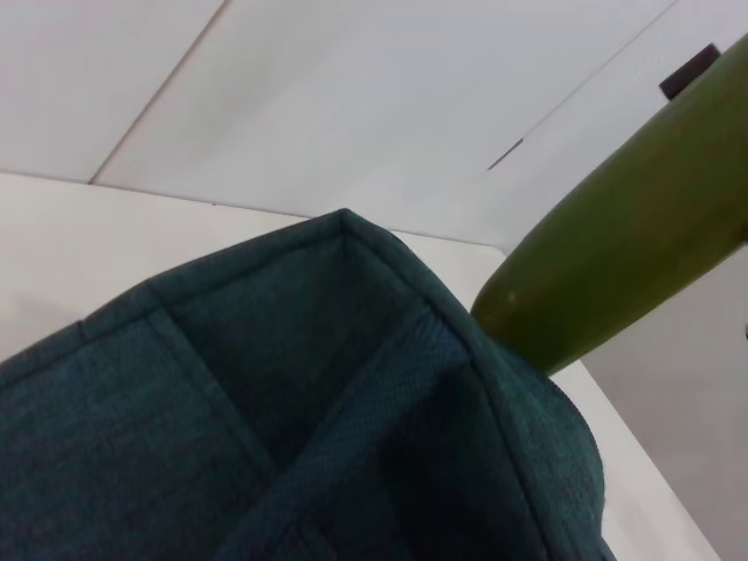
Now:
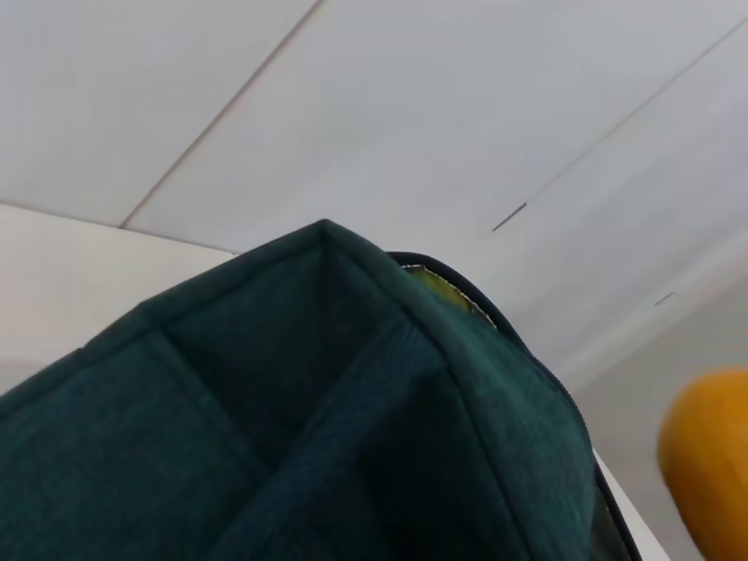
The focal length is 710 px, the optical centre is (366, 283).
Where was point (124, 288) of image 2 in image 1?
[94, 247]
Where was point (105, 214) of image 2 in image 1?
[72, 171]
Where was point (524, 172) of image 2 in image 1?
[516, 109]
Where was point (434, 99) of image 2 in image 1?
[412, 37]
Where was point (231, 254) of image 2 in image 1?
[214, 207]
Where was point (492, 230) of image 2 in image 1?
[486, 170]
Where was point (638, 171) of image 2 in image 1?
[639, 102]
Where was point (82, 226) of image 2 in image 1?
[48, 184]
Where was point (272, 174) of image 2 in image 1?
[245, 123]
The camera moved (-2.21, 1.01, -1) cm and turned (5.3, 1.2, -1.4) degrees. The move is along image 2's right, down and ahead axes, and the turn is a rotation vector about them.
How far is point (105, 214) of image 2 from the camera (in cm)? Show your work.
Match in image 1: (72, 171)
Lens distortion: small
With the camera's turn undone = (72, 171) rotated by (-5.3, -1.2, 1.4) degrees = (60, 230)
Shift in x = 60 − 105 = -45 px
Pixels from centre = 60 − 366 = -306 px
Depth = (focal length × move right − pixels from centre × move ahead) ÷ shift = (710 × (-2.21) − (-306) × (-1)) ÷ (-45) = (-1569.1 − 306) ÷ (-45) = -1875.1 ÷ (-45) = 41.7 cm
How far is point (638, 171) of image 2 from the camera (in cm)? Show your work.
Match in image 1: (639, 102)
Lens distortion: small
With the camera's turn undone = (639, 102) rotated by (-5.3, -1.2, 1.4) degrees = (621, 178)
Shift in x = 621 − 638 = -17 px
Pixels from centre = 621 − 366 = 255 px
Depth = (focal length × move right − pixels from centre × move ahead) ÷ shift = (710 × (-2.21) − 255 × (-1)) ÷ (-17) = (-1569.1 − (-255)) ÷ (-17) = -1314.1 ÷ (-17) = 77.3 cm
